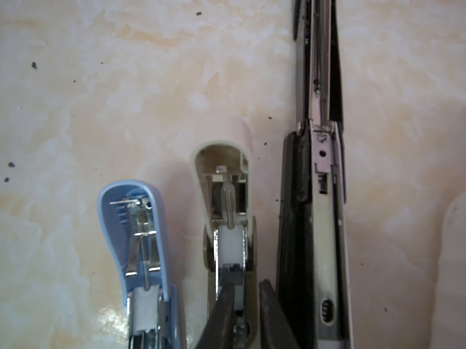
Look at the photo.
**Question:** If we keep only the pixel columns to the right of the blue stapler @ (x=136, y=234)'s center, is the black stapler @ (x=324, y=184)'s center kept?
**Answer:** yes

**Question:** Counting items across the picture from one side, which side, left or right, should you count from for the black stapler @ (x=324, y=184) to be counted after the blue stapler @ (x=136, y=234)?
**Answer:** left

